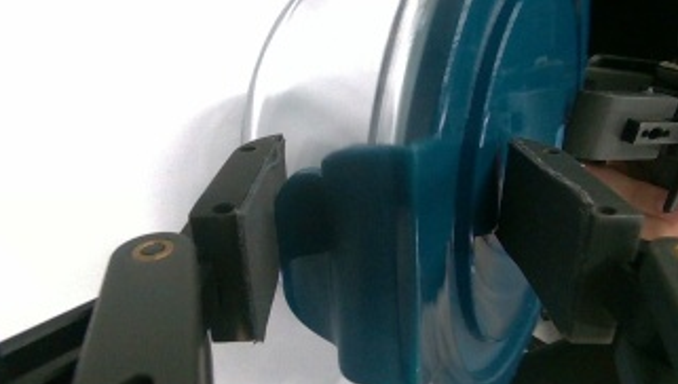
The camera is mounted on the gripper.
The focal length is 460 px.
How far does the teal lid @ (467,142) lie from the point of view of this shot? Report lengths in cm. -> Approximately 10.0 centimeters.
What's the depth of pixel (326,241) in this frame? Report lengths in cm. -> Approximately 10.2 centimeters.
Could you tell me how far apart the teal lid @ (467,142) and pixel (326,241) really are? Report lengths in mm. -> Approximately 38 millimeters.
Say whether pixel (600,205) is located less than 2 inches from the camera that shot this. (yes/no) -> No.
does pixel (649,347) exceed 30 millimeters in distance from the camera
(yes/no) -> Yes.
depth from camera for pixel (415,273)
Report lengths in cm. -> Approximately 9.2 centimeters.
